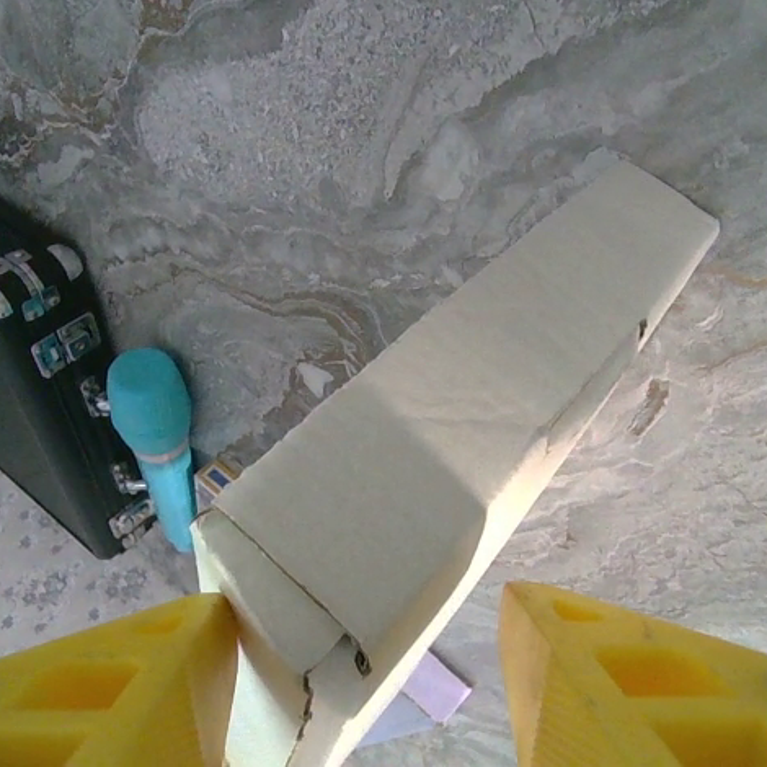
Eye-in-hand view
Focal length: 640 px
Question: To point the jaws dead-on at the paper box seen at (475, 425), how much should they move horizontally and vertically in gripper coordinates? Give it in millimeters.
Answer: Right by 17mm; up by 21mm

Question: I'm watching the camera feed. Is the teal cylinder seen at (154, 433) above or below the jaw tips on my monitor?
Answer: Above

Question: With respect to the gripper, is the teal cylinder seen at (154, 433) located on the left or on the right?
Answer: Left

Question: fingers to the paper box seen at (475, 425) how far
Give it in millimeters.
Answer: 34mm

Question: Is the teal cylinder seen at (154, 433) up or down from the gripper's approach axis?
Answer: Down

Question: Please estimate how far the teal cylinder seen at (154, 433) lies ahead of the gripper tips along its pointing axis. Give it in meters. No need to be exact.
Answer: 0.24m

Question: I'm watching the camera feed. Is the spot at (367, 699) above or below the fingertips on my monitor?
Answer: Below

